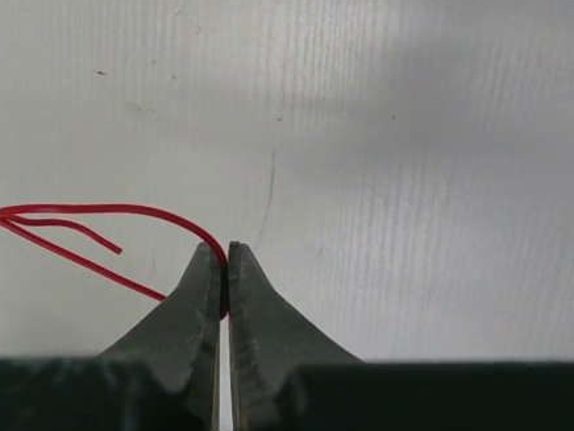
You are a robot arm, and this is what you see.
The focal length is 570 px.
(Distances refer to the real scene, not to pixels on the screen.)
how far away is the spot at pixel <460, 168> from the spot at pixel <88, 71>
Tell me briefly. Somewhere around 6.7 inches.
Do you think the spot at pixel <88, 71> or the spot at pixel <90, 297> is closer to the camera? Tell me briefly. The spot at pixel <88, 71>, it seems.
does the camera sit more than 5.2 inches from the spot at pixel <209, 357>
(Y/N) N
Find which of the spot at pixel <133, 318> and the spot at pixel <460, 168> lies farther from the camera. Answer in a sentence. The spot at pixel <133, 318> is further away.
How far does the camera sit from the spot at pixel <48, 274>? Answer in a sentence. That's 11.8 inches.
